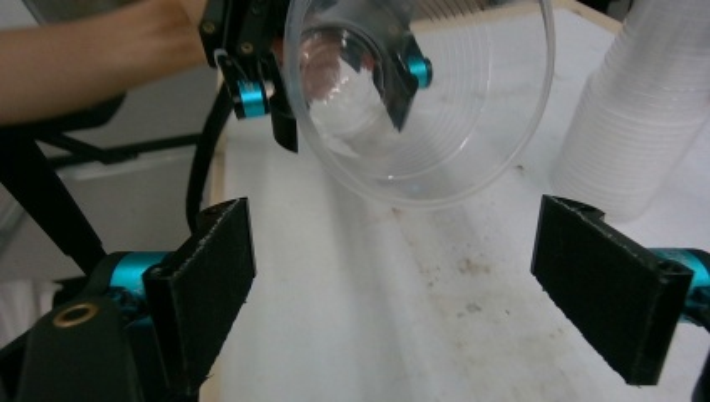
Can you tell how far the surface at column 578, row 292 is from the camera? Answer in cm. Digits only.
9

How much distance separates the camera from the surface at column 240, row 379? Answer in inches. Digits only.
8

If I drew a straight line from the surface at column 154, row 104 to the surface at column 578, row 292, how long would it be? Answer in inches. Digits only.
87

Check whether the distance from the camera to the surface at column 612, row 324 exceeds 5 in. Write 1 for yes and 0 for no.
0

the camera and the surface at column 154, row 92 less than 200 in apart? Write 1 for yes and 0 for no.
1

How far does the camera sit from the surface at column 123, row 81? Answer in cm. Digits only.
31

